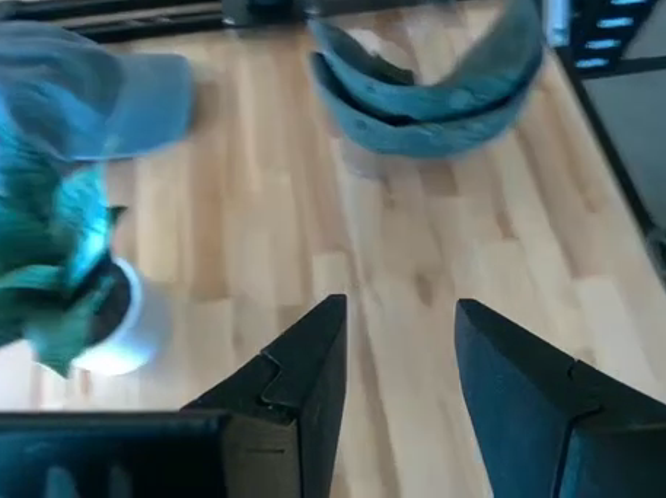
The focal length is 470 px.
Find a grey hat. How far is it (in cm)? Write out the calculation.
Position in the image: (34, 82)
Opposite edges: (48, 26), (77, 161)
Size in pixels = sqrt((77 - 48)^2 + (161 - 26)^2) = 138 px
Physical size: about 14.6 cm
Depth = focal length * physical size / size in pixels = 470 * 14.6 / 138 = 49.7 cm
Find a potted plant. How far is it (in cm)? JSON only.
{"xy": [42, 287], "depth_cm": 31.9}
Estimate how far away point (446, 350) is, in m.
0.46
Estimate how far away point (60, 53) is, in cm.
48.9
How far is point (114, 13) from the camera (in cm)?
63.4
